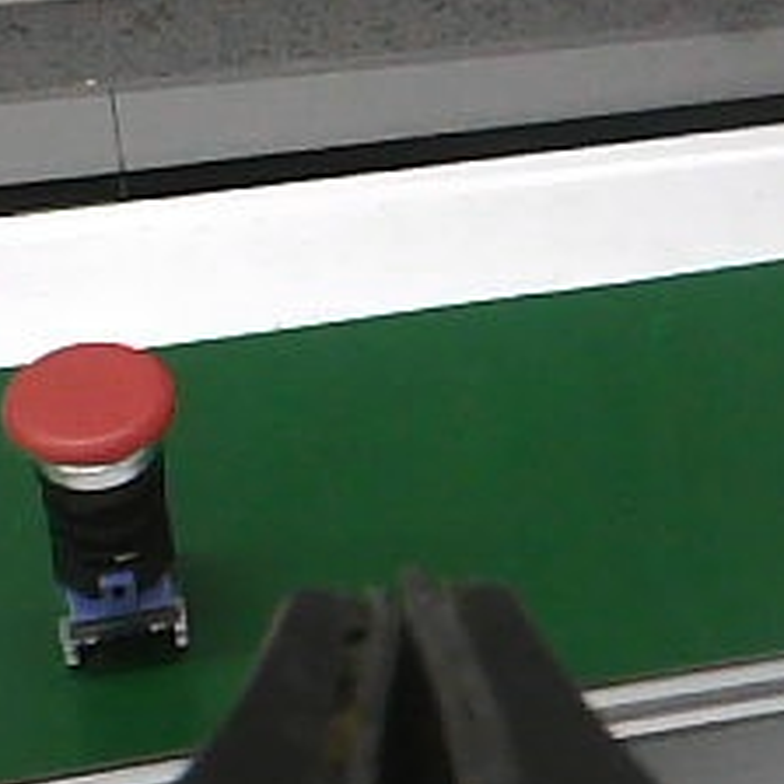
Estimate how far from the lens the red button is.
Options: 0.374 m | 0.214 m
0.374 m
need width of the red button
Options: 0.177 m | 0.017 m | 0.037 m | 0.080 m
0.037 m
